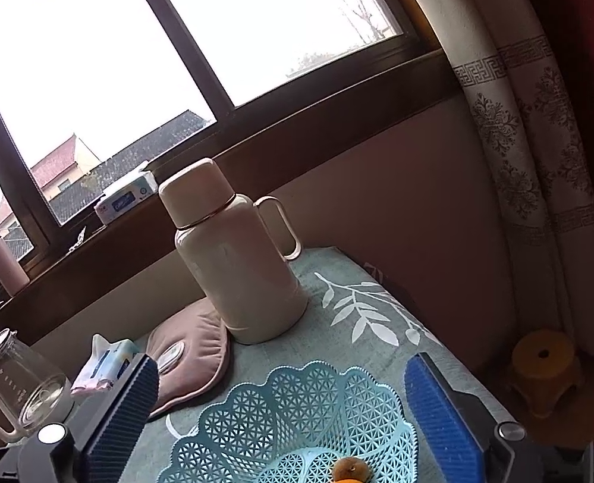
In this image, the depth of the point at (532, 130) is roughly 25.9in.
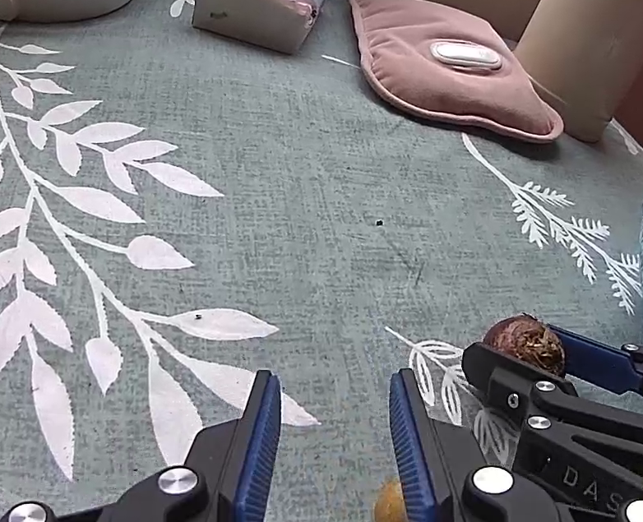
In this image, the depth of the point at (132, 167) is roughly 9.5in.
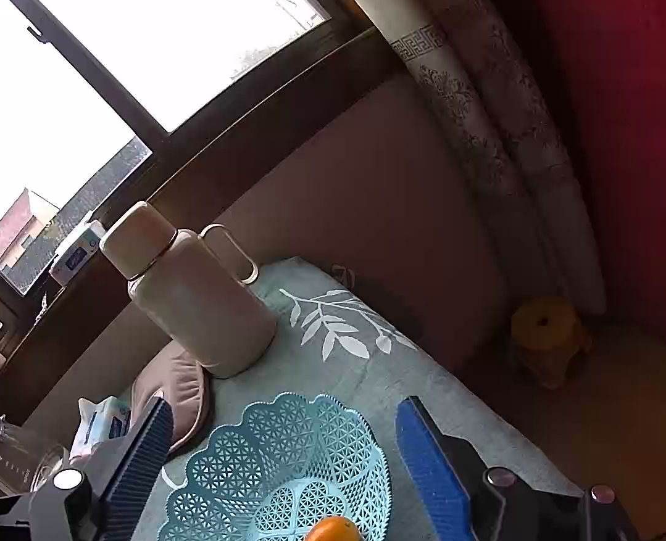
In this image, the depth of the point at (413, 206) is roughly 33.9in.
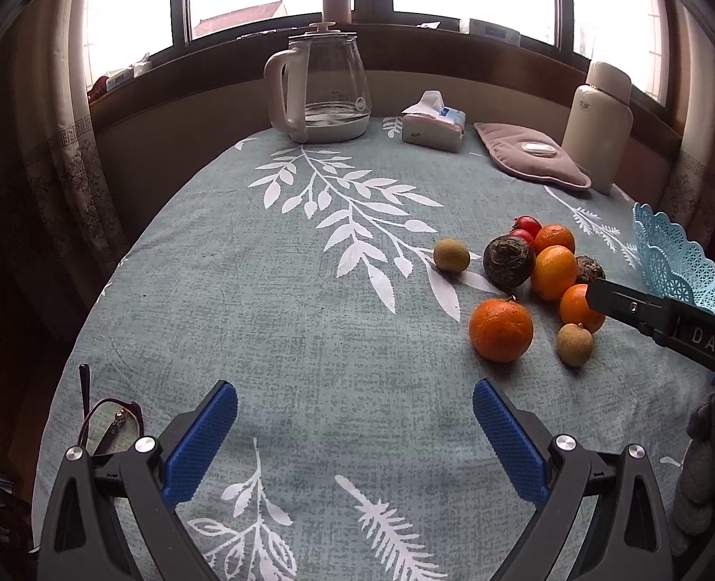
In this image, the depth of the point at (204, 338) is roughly 6.6in.
